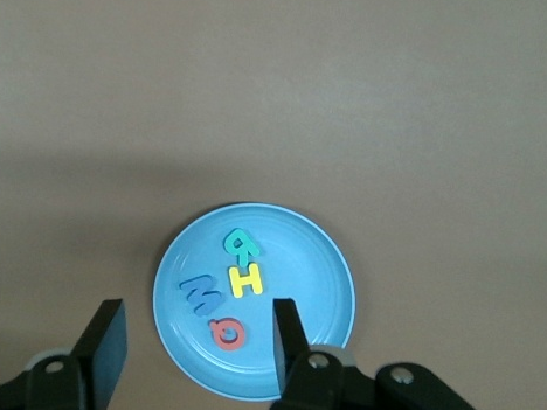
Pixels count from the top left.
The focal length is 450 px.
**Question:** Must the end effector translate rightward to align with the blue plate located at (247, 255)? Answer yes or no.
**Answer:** Yes.

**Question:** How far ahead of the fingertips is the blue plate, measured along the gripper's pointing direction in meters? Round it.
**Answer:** About 0.29 m.

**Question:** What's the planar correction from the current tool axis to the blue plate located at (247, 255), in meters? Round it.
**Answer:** 0.03 m right, 0.08 m down.

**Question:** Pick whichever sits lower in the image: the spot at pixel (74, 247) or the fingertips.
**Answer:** The fingertips.

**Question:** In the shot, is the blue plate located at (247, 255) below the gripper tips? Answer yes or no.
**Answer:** No.

